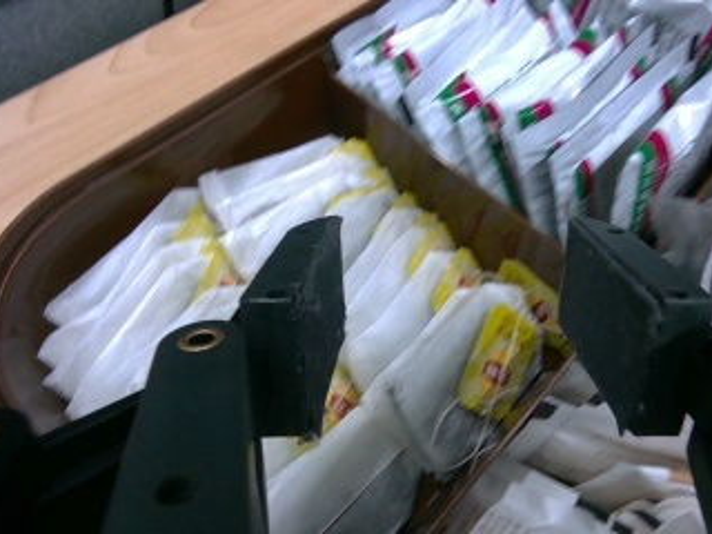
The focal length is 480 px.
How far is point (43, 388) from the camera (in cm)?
12.0
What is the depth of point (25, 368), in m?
0.117
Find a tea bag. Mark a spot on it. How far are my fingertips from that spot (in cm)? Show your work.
Where the fingertips would meet: pixel (442, 246), depth ≈ 10.8 cm
Tea bag: pixel (85, 294), depth ≈ 13.4 cm
Forward = object depth − fingertip depth = 13.4 − 10.8 = 2.6 cm
Right of the fingertips ≈ -9.9 cm
Down from the fingertips ≈ 1.2 cm
Total distance = √(forward² + right² + down²) = √(2.6² + (-9.9)² + 1.2²) = 10.3 cm
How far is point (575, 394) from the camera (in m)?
0.120
